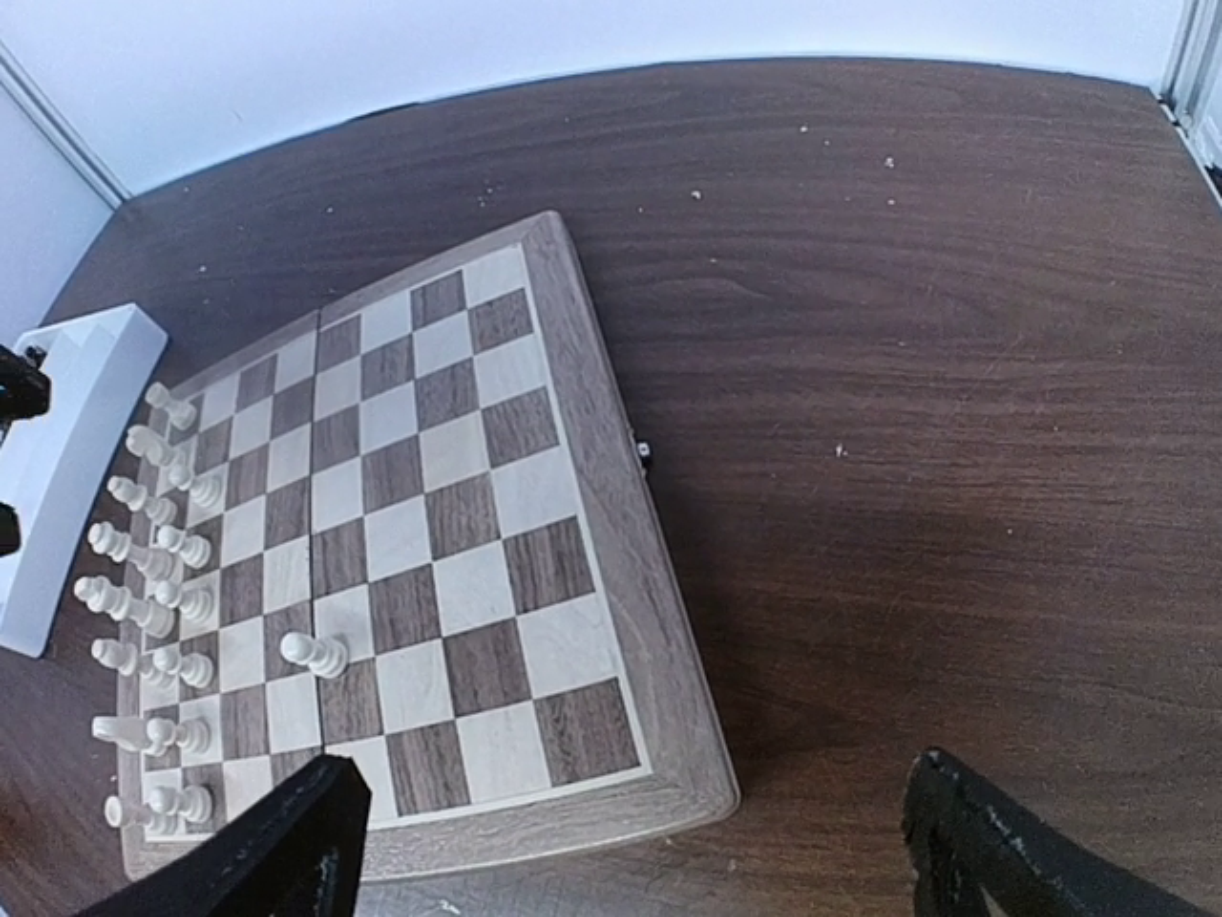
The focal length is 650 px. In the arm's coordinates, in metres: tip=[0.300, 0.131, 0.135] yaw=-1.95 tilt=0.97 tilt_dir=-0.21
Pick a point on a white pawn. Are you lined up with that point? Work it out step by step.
White pawn: at (325, 654)
Spot straight below the gripper: (712, 799)
Offset right in the image ≈ -0.138 m
Offset up in the image ≈ 0.048 m
Image right, in the arm's axes = (cos(yaw), sin(yaw)) = (cos(-1.95), sin(-1.95)) = (-0.370, -0.929)
Image up, in the arm's axes = (-sin(yaw), cos(yaw)) = (0.929, -0.370)
Move = offset right * image right + offset up * image up = -0.138 * (-0.370, -0.929) + 0.048 * (0.929, -0.370) = (0.096, 0.110) m
New position = tip + move = (0.300, 0.131) + (0.096, 0.110) = (0.396, 0.241) m
Length of the move = sqrt(0.096^2 + 0.110^2) = 0.146 m
Lined up (within 0.02 m)? 0.146 >= 0.02, so no
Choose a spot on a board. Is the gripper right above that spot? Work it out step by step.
Board: at (413, 507)
Spot straight below the gripper: (712, 799)
Offset right in the image ≈ -0.112 m
Offset up in the image ≈ 0.111 m
Image right, in the arm's axes = (cos(yaw), sin(yaw)) = (cos(-1.95), sin(-1.95)) = (-0.370, -0.929)
Image up, in the arm's axes = (-sin(yaw), cos(yaw)) = (0.929, -0.370)
Move = offset right * image right + offset up * image up = -0.112 * (-0.370, -0.929) + 0.111 * (0.929, -0.370) = (0.145, 0.063) m
New position = tip + move = (0.300, 0.131) + (0.145, 0.063) = (0.445, 0.194) m
Length of the move = sqrt(0.145^2 + 0.063^2) = 0.158 m
Lined up (within 0.02 m)? 0.158 >= 0.02, so no
